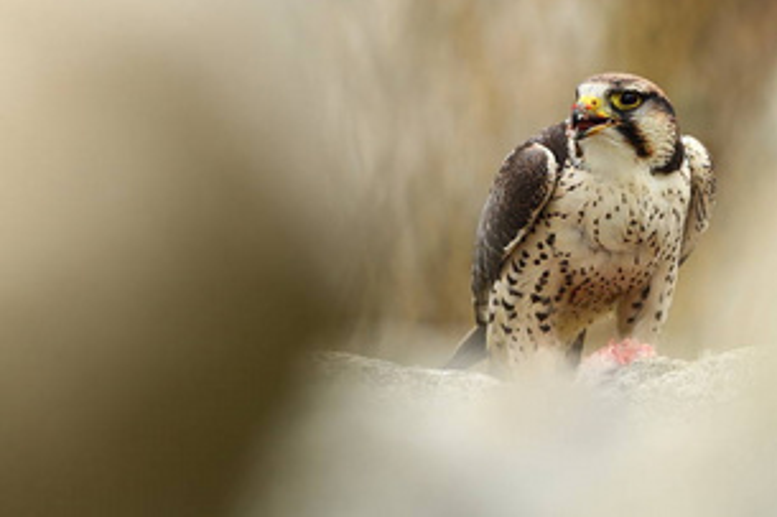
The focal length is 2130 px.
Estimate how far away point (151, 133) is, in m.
1.263
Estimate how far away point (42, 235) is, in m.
1.231
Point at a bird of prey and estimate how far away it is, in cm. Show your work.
Location: (587, 227)
Opposite edges: (495, 370), (668, 103)
Span in the image = sqrt((668 - 495)^2 + (370 - 103)^2) = 318 px
Actual span ≈ 31.0 cm
Distance = focal length * actual span / span in the image = 2130 * 31.0 / 318 = 207.6 cm
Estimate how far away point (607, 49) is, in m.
2.115
